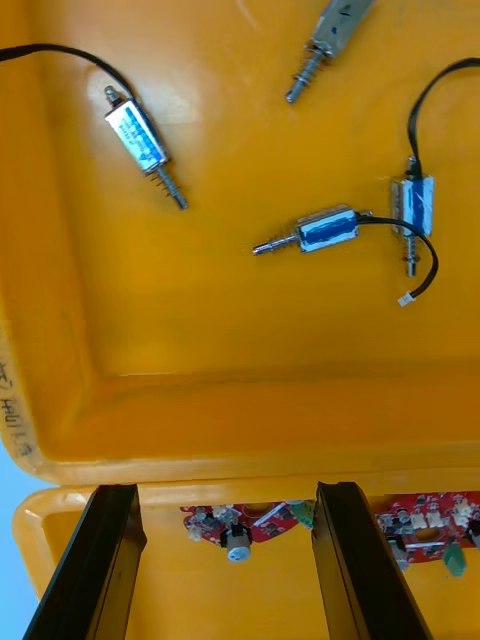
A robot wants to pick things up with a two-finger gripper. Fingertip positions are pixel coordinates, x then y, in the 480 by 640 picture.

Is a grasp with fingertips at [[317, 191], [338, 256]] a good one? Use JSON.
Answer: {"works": true}

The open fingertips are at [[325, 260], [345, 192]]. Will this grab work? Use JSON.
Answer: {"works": true}

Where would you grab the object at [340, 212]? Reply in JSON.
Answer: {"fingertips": [[266, 217], [439, 222]]}

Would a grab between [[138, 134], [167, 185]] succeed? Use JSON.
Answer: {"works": false, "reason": "too_narrow"}

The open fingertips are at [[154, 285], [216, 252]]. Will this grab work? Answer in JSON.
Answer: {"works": false, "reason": "misses"}

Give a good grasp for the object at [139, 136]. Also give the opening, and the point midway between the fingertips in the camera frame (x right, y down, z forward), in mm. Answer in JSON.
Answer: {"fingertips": [[124, 179], [187, 137]], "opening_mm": 37, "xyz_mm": [-36, -72, 188]}

